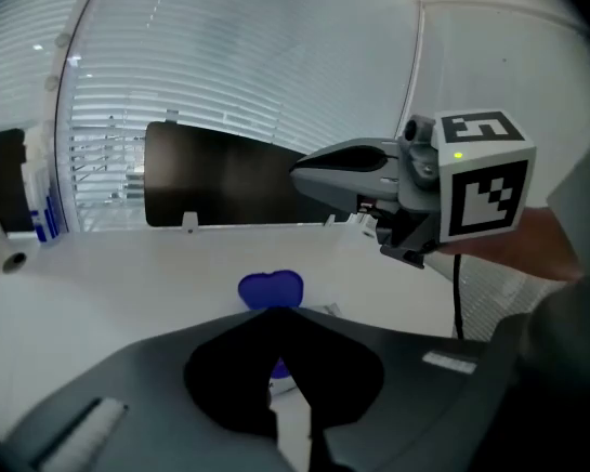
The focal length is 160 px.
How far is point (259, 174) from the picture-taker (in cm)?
39.5

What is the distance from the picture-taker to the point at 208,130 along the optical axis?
10.64 inches

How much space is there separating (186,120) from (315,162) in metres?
0.321

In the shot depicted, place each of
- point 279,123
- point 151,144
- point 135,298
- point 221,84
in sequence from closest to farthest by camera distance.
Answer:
point 135,298, point 151,144, point 221,84, point 279,123

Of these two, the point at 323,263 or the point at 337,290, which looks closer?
the point at 337,290

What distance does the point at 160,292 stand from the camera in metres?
0.203

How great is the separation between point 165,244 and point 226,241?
143mm

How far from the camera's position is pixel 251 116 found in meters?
0.336

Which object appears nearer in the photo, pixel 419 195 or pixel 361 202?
pixel 419 195

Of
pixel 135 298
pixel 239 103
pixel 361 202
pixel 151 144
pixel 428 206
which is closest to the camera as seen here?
pixel 428 206

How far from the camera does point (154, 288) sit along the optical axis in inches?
7.99

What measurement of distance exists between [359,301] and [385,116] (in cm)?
77.6

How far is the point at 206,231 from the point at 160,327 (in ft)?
0.883

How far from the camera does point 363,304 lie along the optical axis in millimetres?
341

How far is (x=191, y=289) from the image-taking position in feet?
0.764

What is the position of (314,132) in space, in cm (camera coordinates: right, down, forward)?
(6.6, -32.2, 45.8)

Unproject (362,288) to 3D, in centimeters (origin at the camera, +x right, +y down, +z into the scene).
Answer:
(16.9, 13.1, 39.0)

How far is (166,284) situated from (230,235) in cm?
21.0

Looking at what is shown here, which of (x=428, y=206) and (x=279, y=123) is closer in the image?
(x=428, y=206)

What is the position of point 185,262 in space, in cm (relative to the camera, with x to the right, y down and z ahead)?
(-21.2, 5.4, 27.7)

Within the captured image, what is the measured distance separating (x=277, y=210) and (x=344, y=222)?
41.5 centimetres

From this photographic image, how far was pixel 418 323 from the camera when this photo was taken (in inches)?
13.10

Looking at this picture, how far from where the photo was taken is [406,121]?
0.656m
